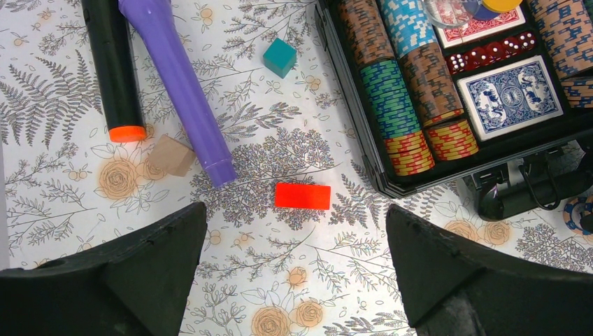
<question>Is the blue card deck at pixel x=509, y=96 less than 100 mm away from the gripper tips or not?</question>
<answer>no</answer>
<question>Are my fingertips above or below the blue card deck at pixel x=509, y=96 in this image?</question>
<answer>below</answer>
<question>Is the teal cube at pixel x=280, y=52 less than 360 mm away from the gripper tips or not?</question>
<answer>yes</answer>
